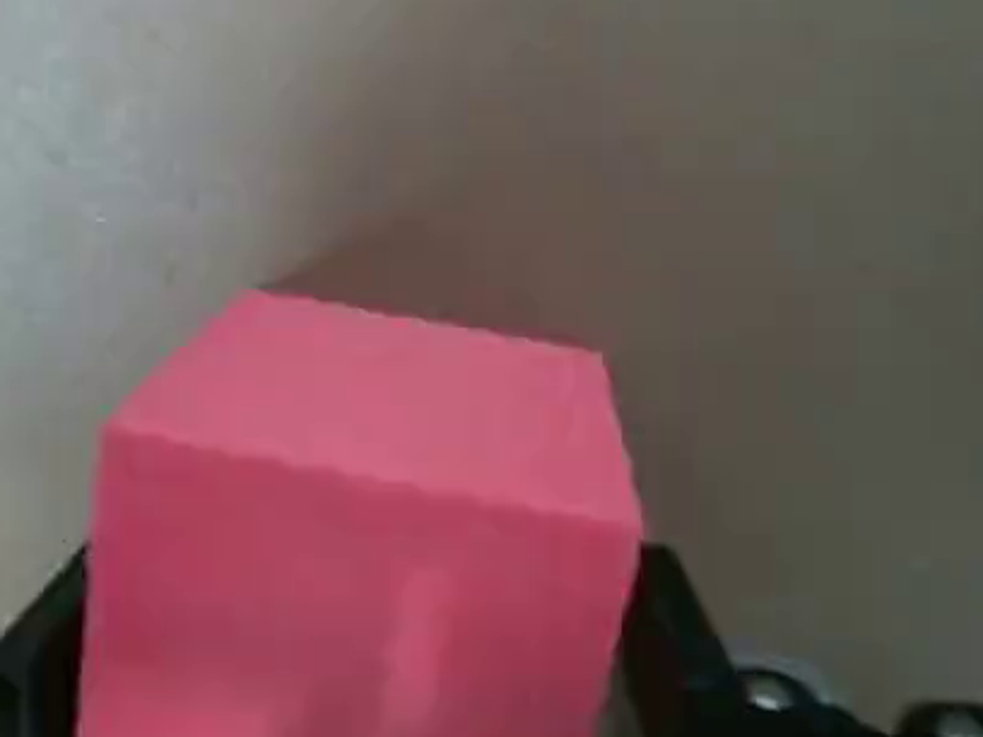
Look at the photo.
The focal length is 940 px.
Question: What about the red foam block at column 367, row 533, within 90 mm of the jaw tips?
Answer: Yes

